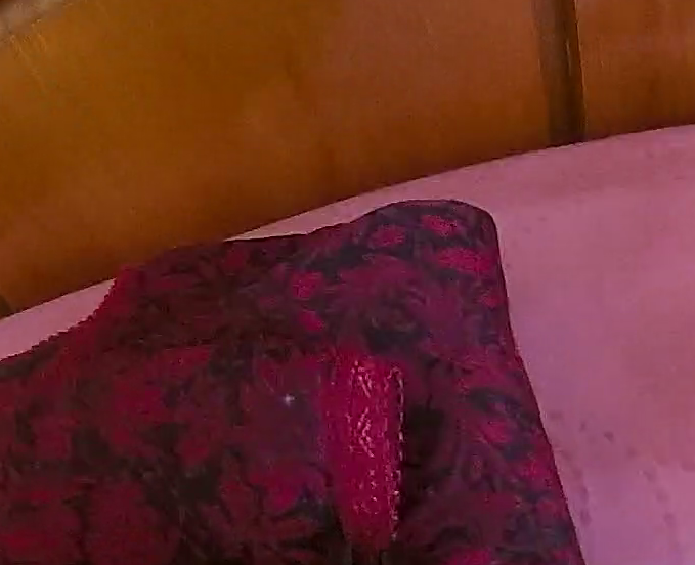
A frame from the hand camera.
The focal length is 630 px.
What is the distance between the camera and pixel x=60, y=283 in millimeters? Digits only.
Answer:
379
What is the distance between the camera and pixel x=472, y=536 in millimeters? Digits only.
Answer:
109
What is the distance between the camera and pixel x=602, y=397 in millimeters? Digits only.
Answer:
178
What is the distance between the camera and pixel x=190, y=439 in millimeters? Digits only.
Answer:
138
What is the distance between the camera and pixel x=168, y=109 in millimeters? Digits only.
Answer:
322
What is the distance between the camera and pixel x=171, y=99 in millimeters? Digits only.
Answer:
319
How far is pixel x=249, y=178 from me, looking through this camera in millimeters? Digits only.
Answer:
354
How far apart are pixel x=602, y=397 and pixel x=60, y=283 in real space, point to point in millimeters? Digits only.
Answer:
330
